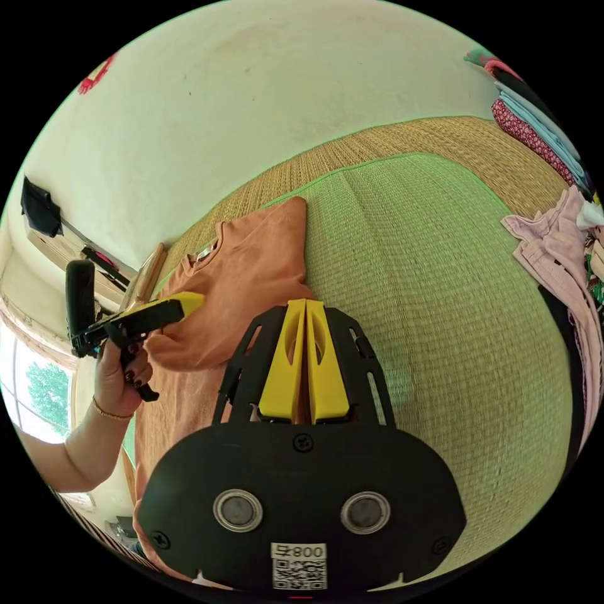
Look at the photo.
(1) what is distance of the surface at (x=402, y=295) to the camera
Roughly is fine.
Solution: 15 cm
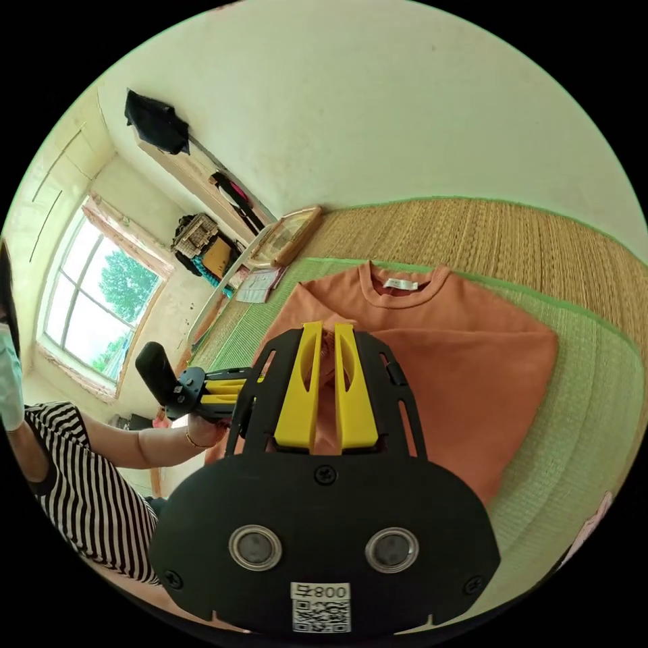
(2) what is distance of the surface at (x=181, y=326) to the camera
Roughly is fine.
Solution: 262 cm
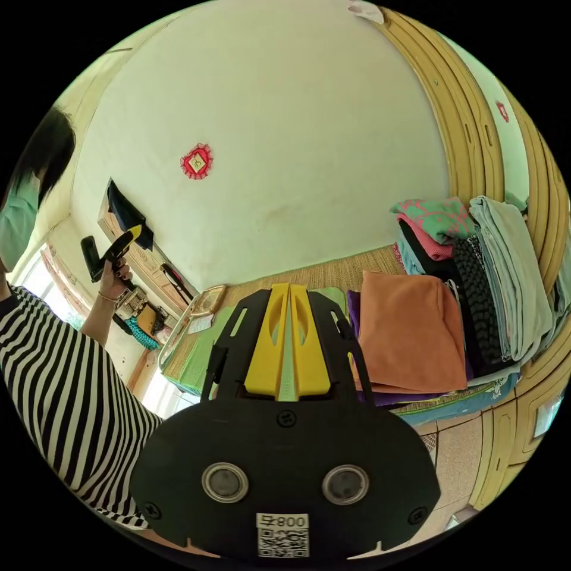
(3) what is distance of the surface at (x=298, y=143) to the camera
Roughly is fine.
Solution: 70 cm
